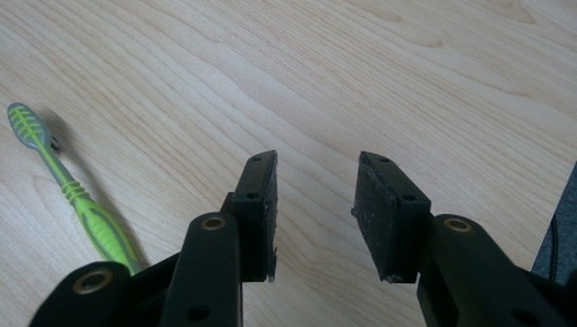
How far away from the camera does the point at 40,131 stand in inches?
5.84

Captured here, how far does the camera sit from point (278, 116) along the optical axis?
17.7cm

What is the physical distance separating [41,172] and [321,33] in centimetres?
18.6

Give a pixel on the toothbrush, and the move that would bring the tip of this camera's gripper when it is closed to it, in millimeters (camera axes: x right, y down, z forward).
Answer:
(72, 190), offset (-112, 6, 28)

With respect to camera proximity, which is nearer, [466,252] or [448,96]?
[466,252]

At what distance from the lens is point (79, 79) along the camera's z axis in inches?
6.98

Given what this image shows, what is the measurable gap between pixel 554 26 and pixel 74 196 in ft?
1.075

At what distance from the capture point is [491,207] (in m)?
0.169

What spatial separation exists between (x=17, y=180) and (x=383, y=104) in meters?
0.211

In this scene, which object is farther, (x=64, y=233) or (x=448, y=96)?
(x=448, y=96)

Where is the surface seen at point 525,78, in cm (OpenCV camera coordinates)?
(16.1, -5.7, 19.9)

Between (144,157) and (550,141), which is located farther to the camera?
(550,141)

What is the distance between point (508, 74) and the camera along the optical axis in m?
0.199

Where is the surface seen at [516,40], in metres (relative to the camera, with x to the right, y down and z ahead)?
(0.162, -0.087, 0.209)

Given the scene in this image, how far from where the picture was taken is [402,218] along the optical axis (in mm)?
74

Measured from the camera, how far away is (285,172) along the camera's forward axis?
0.547ft

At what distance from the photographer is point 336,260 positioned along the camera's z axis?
0.505 feet

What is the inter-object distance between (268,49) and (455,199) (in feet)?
0.478
